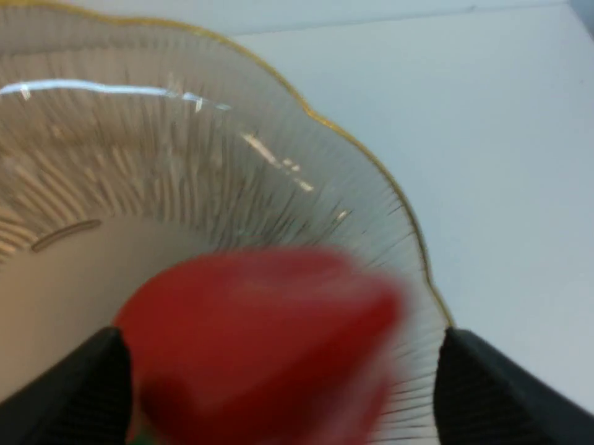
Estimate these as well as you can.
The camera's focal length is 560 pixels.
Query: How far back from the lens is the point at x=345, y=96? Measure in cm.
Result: 33.7 cm from the camera.
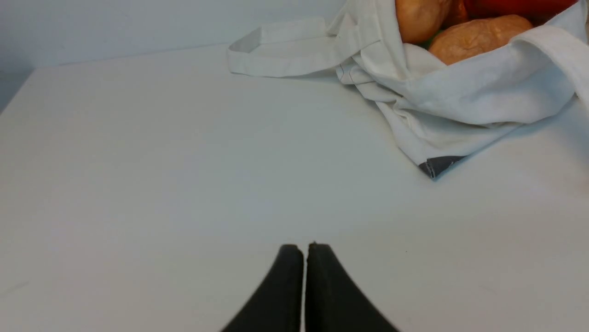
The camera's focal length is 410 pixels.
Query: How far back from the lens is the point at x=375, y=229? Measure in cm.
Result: 29.8 cm from the camera.
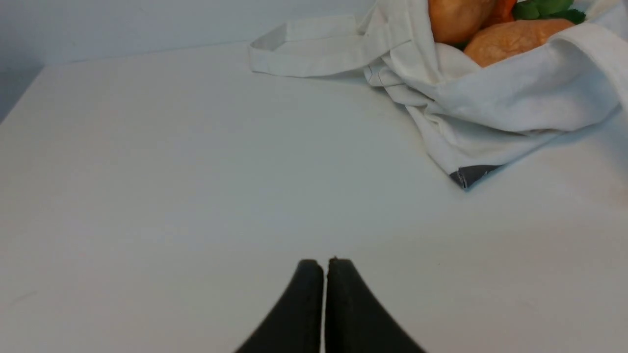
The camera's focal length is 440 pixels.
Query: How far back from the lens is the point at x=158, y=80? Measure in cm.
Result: 49.4 cm from the camera.
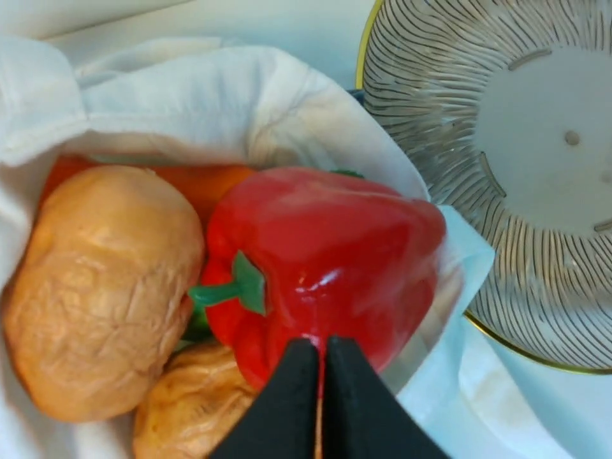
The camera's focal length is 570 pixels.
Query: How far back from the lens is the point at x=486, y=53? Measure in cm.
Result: 30.6 cm from the camera.
